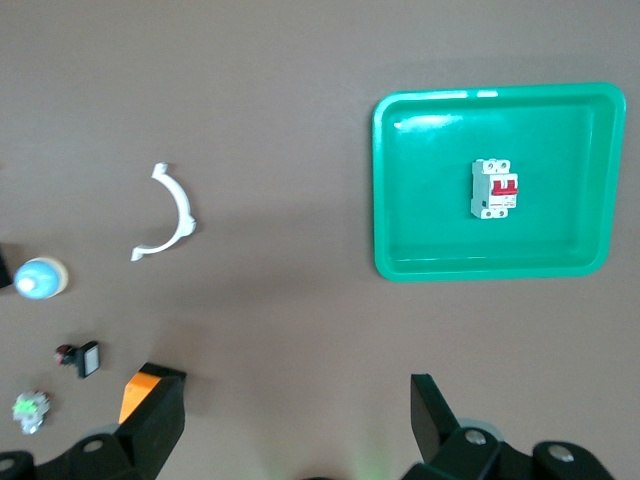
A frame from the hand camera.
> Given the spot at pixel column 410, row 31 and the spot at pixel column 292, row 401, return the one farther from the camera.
spot at pixel column 292, row 401
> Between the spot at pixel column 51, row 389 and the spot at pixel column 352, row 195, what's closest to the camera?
spot at pixel column 352, row 195
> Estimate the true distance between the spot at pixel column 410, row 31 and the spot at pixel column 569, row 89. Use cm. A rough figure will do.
22
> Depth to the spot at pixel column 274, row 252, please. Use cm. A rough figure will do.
59
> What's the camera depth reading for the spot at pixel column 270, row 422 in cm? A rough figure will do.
66
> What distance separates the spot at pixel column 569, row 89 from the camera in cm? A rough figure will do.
51
